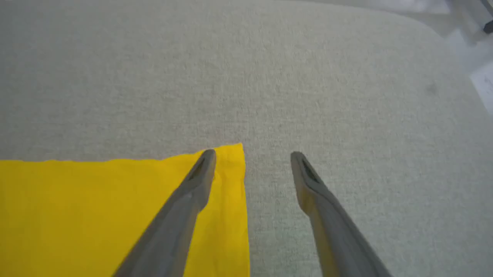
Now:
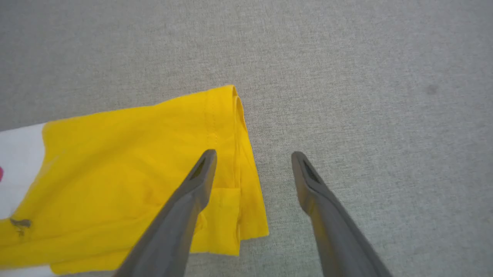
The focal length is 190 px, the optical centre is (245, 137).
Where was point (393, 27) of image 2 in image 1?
[424, 189]
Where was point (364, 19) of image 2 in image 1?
[398, 177]
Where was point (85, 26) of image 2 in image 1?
[90, 137]
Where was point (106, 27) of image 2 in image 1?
[117, 145]
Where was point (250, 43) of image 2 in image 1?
[283, 201]
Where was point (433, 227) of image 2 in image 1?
out of view
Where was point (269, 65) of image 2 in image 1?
[302, 234]
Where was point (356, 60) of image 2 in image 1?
[388, 233]
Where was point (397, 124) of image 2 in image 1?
out of view
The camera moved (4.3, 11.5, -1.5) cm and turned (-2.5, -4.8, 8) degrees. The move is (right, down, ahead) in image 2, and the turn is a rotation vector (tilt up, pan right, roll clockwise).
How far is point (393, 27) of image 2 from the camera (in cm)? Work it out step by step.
In image 1: (424, 189)
Lens distortion: too large to triangulate
Estimated depth ≈ 16.4 cm
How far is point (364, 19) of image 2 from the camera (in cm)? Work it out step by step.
In image 1: (398, 177)
Lens distortion: small
With the camera's turn undone = (398, 177) rotated by (2.5, 4.8, -8) degrees = (429, 147)
Shift in y = 147 - 19 = 128 px
Pixels from centre = 147 - 137 = 10 px
Depth = (focal length × move down - pixels from centre × move ahead) / shift = (190 × 11.5 - 10 × (-1.5)) / 128 = (2185 - (-15)) / 128 = 2200 / 128 = 17.2 cm
